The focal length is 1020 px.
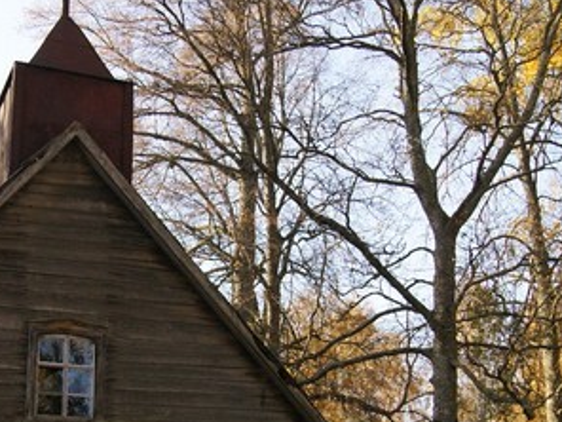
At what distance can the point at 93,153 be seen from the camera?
45.4ft

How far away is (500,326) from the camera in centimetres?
1793

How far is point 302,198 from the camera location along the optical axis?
17.2m

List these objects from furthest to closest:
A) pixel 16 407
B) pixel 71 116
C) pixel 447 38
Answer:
pixel 447 38
pixel 71 116
pixel 16 407

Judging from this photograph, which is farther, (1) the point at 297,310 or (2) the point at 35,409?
(1) the point at 297,310

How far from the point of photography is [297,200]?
53.8 feet

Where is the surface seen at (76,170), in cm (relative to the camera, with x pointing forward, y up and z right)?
(1400, 57, -281)

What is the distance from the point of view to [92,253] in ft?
45.1

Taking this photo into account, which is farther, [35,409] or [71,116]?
[71,116]

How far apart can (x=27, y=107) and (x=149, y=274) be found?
3527 millimetres

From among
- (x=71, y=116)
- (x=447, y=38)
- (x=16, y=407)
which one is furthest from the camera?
(x=447, y=38)

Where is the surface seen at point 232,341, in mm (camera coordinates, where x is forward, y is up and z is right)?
(14227, -1819, -678)

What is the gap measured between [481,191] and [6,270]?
823 centimetres

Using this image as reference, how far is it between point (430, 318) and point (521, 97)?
252 inches

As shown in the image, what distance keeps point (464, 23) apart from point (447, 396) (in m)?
7.15

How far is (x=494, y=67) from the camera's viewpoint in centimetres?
1803

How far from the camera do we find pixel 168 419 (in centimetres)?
1349

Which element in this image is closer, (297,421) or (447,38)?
(297,421)

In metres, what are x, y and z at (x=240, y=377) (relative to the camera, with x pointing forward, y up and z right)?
(14.12, -2.31, -0.57)

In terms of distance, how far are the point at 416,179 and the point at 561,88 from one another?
125 inches

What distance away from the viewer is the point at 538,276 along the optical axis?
59.4ft

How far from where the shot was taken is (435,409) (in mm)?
16465

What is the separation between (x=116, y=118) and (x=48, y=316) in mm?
3938
